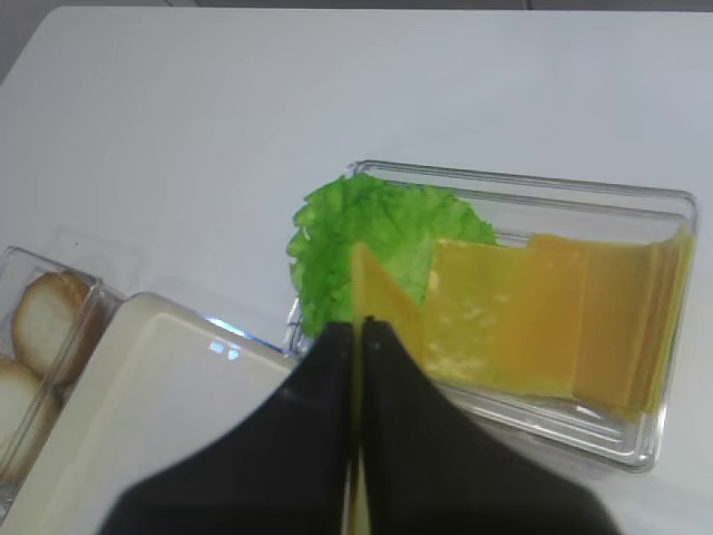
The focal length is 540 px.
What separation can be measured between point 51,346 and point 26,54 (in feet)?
1.65

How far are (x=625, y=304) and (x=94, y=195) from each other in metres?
0.51

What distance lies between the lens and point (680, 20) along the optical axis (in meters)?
0.38

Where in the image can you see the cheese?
(379, 291)

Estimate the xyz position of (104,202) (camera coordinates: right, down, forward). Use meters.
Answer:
(-0.260, -0.049, 0.558)

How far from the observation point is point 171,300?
1.539 feet

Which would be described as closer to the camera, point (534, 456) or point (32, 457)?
point (534, 456)

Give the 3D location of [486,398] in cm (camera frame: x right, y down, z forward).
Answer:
(7.3, 8.5, 31.4)

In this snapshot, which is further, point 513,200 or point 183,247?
point 183,247

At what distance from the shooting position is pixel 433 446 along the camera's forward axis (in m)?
0.07

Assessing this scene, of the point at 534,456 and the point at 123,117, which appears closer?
the point at 534,456

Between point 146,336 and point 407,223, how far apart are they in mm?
254

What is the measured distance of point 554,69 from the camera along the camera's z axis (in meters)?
0.41

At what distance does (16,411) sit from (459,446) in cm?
46.9

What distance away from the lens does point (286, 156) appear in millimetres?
483

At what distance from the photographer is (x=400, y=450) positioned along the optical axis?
6.7 centimetres

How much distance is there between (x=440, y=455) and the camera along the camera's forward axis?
0.215 feet

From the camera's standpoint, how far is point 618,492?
0.945 feet
